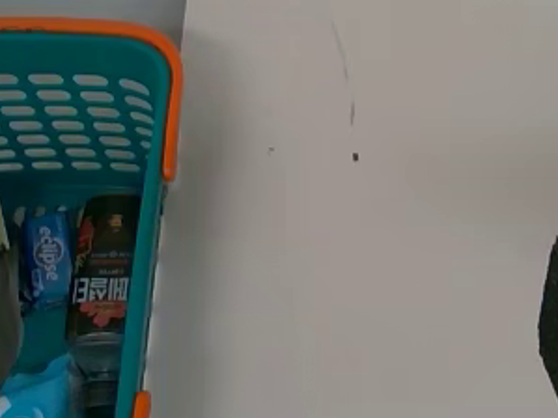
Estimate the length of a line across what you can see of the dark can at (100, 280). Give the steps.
Real size ≈ 13.7 cm
Endpoints: (89, 376), (111, 194)
Size in the image = √((111 − 89)² + (376 − 194)²) = 183 px
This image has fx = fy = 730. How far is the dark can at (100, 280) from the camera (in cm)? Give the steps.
Depth = focal length × real size / size in the image = 730 × 13.7 / 183 = 54.7 cm
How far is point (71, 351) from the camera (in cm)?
52.4
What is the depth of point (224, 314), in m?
0.45
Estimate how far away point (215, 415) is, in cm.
42.6
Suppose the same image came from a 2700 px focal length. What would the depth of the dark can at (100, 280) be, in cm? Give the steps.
Depth = focal length × real size / size in the image = 2700 × 13.7 / 183 = 202.1 cm
